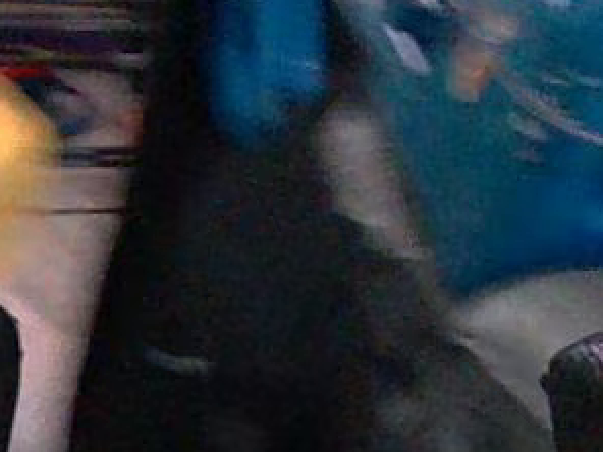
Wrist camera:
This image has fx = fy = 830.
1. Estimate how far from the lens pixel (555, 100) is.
about 20.8 inches
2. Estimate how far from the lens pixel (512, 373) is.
about 19.2 inches
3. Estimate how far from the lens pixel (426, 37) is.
about 28.6 inches
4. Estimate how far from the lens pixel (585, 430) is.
about 3.7 inches
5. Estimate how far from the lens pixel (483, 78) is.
about 24.1 inches
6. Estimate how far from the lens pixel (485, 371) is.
about 19.8 inches
